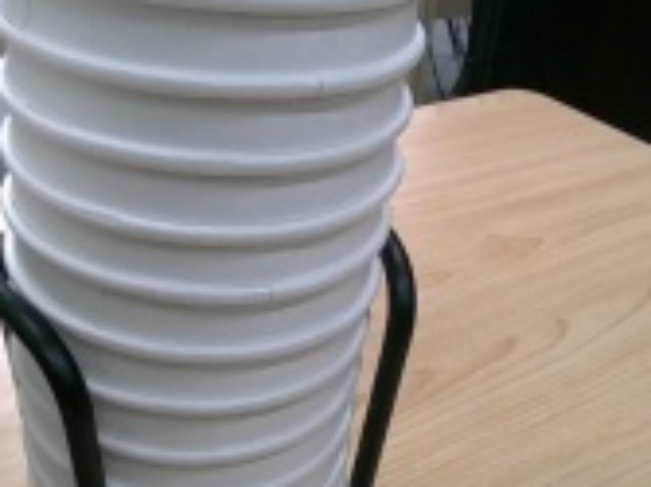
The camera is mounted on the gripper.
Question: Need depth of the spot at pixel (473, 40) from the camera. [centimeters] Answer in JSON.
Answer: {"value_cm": 170.2}

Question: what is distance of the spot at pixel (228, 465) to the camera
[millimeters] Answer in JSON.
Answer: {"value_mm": 185}

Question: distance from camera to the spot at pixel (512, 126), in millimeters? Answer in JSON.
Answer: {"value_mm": 621}

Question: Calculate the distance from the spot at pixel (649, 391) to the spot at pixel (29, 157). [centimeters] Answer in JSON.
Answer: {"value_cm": 29.9}

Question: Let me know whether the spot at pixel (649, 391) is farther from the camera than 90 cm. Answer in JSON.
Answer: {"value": false}

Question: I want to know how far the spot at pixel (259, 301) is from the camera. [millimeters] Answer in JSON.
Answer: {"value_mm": 162}

